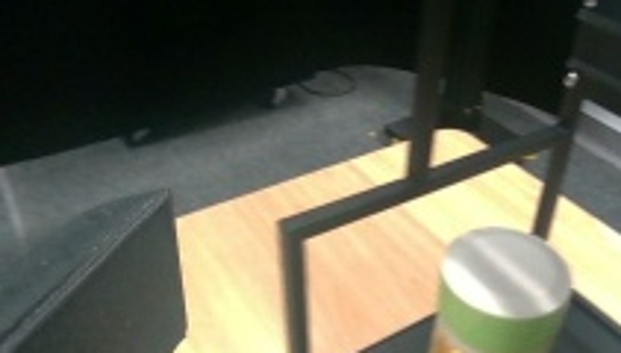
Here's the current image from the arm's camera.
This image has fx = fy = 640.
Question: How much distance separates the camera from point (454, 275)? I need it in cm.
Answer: It's 25.3cm away.

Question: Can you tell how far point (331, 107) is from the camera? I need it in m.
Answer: It's roughly 2.062m from the lens.

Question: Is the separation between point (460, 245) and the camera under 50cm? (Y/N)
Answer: Y

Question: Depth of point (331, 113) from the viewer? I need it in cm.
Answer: Point (331, 113) sits about 202.4cm away.

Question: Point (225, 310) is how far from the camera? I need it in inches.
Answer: Point (225, 310) sits about 17.6in away.

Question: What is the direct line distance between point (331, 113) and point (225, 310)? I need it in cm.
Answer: Approximately 160.8cm.

